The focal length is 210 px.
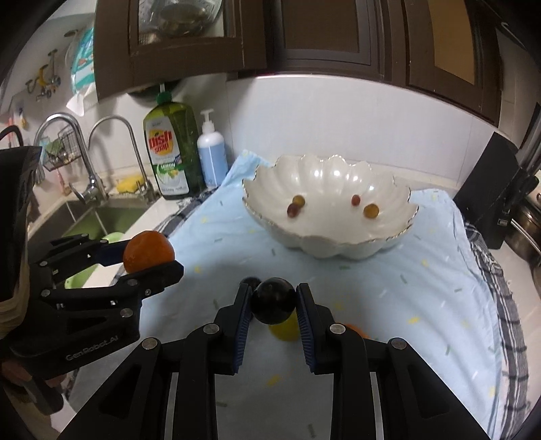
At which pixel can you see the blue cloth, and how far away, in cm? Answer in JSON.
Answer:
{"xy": [389, 288], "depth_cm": 23.4}

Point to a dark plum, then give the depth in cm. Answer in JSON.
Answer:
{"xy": [274, 300], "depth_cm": 10.6}

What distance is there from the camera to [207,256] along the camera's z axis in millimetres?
294

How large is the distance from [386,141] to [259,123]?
0.929 ft

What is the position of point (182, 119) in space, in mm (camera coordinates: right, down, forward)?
(-184, -227, 345)

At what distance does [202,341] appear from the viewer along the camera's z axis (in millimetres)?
66

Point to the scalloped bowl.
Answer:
(330, 237)

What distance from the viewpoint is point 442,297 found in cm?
20.7

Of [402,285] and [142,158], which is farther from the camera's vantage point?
[142,158]

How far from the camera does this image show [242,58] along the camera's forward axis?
0.967 feet

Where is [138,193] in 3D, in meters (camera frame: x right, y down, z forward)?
(-0.400, -0.115, 0.516)

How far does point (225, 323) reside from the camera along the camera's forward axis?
0.082 m

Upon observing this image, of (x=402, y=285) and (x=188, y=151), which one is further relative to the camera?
(x=188, y=151)

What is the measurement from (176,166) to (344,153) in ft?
1.199

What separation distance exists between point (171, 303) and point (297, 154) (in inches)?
15.31

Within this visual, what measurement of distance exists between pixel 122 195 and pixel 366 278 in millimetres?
685

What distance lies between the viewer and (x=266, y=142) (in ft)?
1.446

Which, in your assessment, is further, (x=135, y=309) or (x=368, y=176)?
(x=368, y=176)

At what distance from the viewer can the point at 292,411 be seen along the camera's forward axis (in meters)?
0.137

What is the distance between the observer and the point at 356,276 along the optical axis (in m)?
0.255
